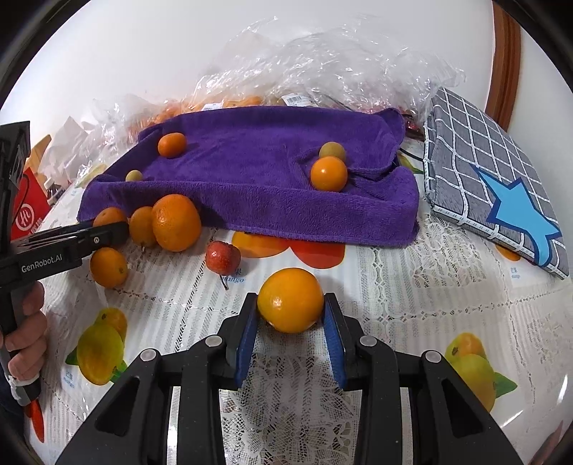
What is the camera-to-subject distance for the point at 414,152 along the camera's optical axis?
255 millimetres

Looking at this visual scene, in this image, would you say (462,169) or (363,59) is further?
(363,59)

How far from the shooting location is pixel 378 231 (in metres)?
0.138

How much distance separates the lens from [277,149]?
246 mm

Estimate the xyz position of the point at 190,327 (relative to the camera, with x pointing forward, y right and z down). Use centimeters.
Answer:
(11.9, -6.2, 5.2)

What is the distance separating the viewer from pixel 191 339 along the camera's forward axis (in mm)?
114

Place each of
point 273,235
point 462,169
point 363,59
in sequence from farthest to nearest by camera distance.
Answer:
point 363,59, point 462,169, point 273,235

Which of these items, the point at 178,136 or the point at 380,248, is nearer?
the point at 380,248

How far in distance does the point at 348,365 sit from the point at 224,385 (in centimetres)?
4.2

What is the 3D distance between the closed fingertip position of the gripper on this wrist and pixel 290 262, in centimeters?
3.0

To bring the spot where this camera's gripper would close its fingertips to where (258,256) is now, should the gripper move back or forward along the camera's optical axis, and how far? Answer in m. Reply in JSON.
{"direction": "forward", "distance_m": 0.023}

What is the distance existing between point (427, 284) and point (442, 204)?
7.7 cm

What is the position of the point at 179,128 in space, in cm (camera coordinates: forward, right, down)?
(29.8, -18.4, -19.2)

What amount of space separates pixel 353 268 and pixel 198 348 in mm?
109

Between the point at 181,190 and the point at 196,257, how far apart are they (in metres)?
0.053

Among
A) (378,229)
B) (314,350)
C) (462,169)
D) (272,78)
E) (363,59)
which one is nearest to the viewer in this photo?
(314,350)

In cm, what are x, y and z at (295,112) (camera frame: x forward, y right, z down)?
(27.3, 0.6, -18.5)

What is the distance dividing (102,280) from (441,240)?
27.4cm

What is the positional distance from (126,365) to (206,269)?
0.092 m

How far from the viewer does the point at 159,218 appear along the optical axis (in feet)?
0.441

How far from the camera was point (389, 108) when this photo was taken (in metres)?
0.244

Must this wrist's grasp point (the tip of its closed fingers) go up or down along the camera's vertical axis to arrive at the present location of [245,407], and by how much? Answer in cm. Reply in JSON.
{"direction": "down", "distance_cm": 4.8}

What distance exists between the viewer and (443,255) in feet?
0.471

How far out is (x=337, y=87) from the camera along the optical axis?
0.292 m

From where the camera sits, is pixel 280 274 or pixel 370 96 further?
pixel 370 96

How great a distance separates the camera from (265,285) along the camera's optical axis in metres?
0.110

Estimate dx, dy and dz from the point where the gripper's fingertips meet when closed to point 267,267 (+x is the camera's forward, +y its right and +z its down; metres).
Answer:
(0.017, -0.016, -0.020)
